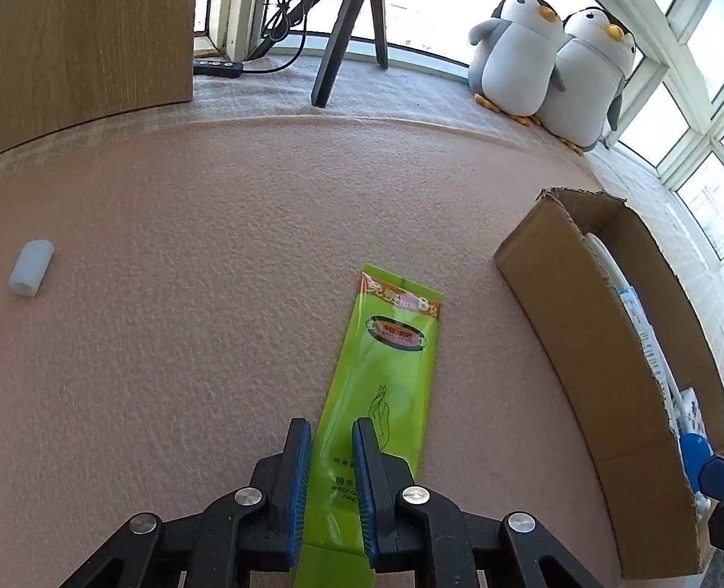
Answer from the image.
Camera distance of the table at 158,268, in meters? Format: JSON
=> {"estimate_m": 0.148}
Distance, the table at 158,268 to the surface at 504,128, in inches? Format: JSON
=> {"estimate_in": 17.4}
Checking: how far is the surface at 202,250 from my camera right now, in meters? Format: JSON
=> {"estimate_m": 0.161}
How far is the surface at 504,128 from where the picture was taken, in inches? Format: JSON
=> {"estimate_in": 15.9}
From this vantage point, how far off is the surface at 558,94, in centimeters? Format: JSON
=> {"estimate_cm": 42.6}
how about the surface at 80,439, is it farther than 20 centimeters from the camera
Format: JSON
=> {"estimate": false}
